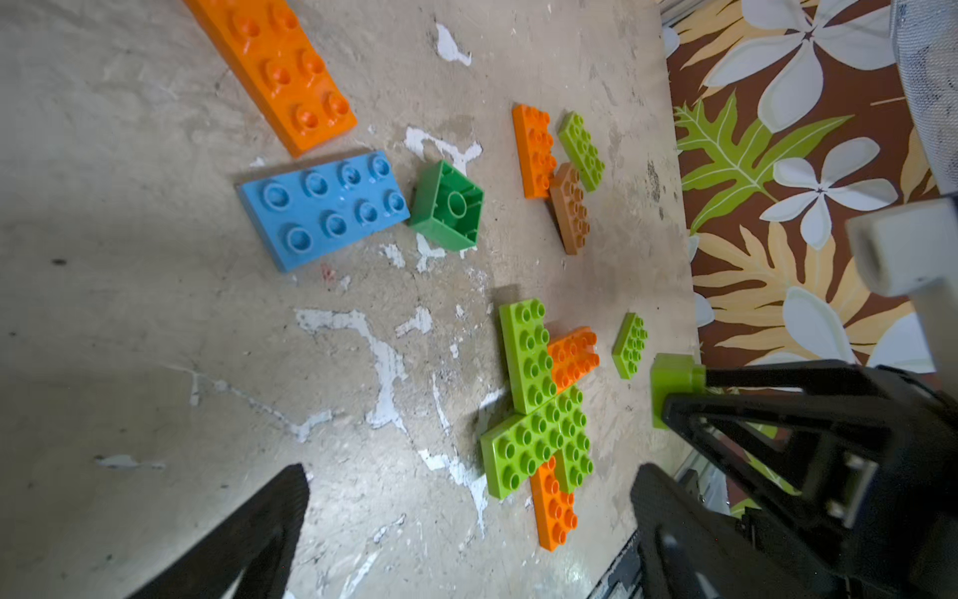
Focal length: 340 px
the cross left-right relation to gripper: right
fingertips → the lime green square brick: 13.4 cm
jaw tips to the cross forward along the gripper's axis: 9.5 cm
